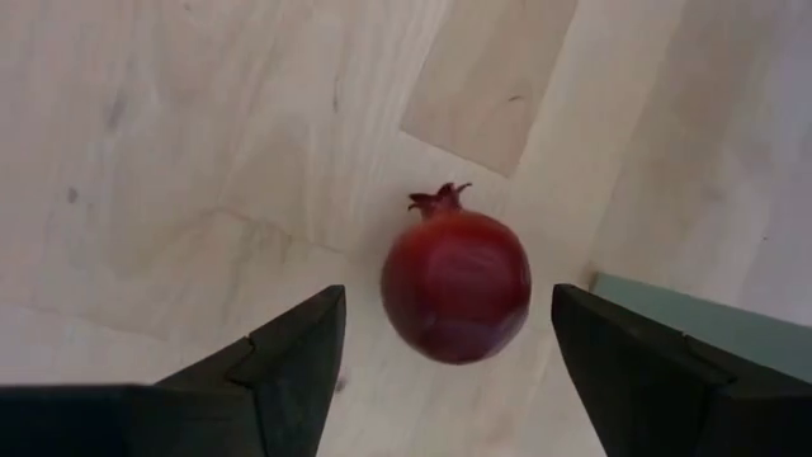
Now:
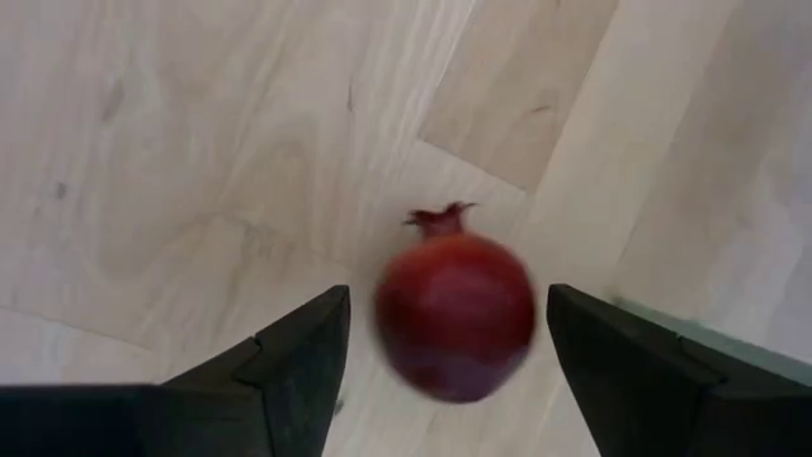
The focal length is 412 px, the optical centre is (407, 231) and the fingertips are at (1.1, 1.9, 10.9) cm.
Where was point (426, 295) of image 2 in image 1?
[428, 267]
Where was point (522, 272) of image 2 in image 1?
[514, 243]
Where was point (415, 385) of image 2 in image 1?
[420, 348]
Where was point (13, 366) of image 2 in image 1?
[36, 359]
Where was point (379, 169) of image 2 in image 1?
[367, 161]
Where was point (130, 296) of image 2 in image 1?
[139, 291]
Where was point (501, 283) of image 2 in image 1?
[497, 254]
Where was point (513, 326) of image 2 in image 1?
[509, 292]
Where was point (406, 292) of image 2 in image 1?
[409, 266]
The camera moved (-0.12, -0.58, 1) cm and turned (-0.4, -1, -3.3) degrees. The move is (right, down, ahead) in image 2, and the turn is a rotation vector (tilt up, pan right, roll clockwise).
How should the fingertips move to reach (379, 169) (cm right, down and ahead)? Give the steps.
In image 1: (367, 161)
Lens distortion: small
Corrected for the turn = (367, 161) rotated by (0.4, 1, 3.3) degrees = (378, 156)
Disparity in y = 156 - 169 = -13 px
Pixels from centre = 156 - 231 = -75 px
Depth = (focal length × move down - pixels from centre × move ahead) / disparity = (412 × (-0.58) - (-75) × 1) / (-13) = (-238.96 - (-75)) / (-13) = -163.96 / (-13) = 12.6 cm
Right of the camera = (x - centre x) × depth / focal length = (379 - 407) × 12.6 / 412 = -0.9 cm
Down from the camera = (y - centre y) × depth / focal length = (169 - 231) × 12.6 / 412 = -1.9 cm
Offset = (right, down, depth) - fingertips = (-0.9, -1.9, 12.6) - (1.1, 1.9, 10.9) = (-2.0, -3.8, 1.7) cm
Between the fingers? no
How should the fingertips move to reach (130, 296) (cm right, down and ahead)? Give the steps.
In image 1: (139, 291)
Lens distortion: small
Corrected for the turn = (139, 291) rotated by (0.4, 1, 3.3) degrees = (146, 272)
Disparity in y = 272 - 296 = -24 px
Pixels from centre = 272 - 231 = 41 px
Depth = (focal length × move down - pixels from centre × move ahead) / disparity = (412 × (-0.58) - 41 × 1) / (-24) = (-238.96 - 41) / (-24) = -279.96 / (-24) = 11.7 cm
Right of the camera = (x - centre x) × depth / focal length = (130 - 407) × 11.7 / 412 = -7.9 cm
Down from the camera = (y - centre y) × depth / focal length = (296 - 231) × 11.7 / 412 = 1.8 cm
Offset = (right, down, depth) - fingertips = (-7.9, 1.8, 11.7) - (1.1, 1.9, 10.9) = (-9.0, -0.1, 0.8) cm
Between the fingers? no
